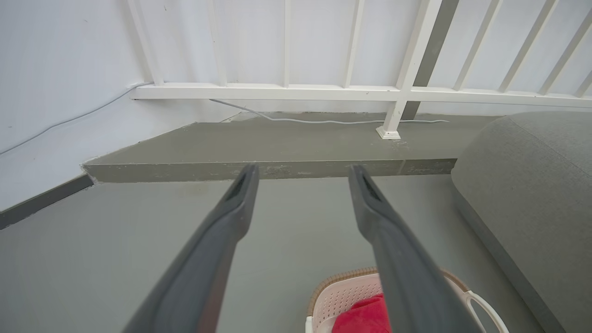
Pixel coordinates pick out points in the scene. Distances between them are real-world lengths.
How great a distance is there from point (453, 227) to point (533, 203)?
0.25 metres

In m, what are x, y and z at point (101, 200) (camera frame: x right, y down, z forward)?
(-0.581, 0.124, 0.664)

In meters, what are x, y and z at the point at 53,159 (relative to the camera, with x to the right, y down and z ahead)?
(-0.672, 0.001, 0.601)

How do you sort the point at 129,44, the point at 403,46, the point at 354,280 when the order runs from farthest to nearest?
the point at 403,46 → the point at 129,44 → the point at 354,280

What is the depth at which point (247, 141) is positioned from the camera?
2.629ft

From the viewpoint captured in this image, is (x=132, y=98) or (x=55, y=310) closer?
(x=55, y=310)

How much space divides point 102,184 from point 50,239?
201mm

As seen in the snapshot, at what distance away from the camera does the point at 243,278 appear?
1.681 feet

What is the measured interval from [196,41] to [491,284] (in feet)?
3.52

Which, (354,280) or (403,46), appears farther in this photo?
(403,46)

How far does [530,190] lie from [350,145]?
18.89 inches

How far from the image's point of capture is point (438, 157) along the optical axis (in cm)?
77.4

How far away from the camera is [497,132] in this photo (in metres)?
0.51

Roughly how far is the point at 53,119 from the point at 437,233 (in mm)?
1069

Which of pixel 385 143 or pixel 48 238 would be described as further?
pixel 385 143

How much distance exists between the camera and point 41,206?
2.038 ft

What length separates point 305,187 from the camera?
0.74 meters

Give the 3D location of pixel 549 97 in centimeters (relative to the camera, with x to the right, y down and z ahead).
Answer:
(94.4, -22.9, 79.3)

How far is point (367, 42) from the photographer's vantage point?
2.873 feet

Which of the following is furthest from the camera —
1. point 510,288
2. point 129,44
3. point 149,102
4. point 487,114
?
point 487,114

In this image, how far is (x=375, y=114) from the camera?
101.0cm

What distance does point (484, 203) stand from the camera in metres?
0.53

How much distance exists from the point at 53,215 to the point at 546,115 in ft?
4.19
